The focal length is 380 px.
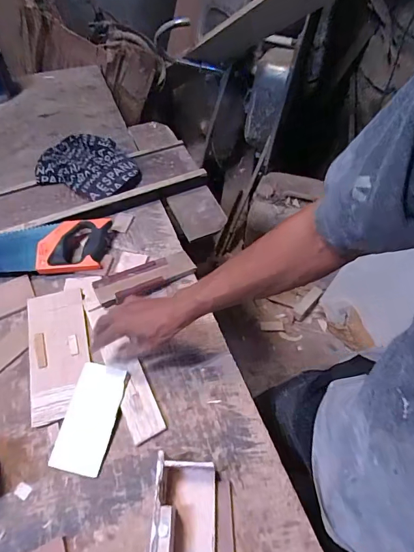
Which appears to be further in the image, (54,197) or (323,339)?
(323,339)

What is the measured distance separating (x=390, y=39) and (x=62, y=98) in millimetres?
1093

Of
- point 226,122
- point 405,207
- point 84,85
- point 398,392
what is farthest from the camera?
point 226,122

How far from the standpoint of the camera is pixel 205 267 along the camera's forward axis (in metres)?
1.625

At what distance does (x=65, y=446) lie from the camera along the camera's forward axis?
599 mm

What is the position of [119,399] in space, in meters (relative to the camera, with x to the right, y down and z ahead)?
(-0.142, 0.194, 0.626)

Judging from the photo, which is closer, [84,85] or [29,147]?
[29,147]

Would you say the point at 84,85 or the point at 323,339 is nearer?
the point at 84,85

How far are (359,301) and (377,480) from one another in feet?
3.723

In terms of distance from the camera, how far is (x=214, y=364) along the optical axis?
2.232 ft

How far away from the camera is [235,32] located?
1070 millimetres

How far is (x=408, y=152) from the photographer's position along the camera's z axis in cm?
28.1

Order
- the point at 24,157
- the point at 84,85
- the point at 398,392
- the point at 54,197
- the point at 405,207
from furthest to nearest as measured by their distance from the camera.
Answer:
the point at 84,85
the point at 24,157
the point at 54,197
the point at 398,392
the point at 405,207

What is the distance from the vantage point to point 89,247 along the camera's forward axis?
2.622 ft

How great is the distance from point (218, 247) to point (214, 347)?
0.951m

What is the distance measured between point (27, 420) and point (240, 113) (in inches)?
49.02

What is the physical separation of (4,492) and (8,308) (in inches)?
12.26

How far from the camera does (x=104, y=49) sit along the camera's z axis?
50.67 inches

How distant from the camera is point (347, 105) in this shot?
147.2 centimetres

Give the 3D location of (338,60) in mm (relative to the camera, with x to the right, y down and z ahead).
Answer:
(491, -816, 1355)

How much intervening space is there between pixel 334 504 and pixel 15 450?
0.464 metres

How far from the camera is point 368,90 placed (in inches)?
55.15

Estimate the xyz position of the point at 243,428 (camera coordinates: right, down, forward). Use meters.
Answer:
(0.057, 0.236, 0.622)
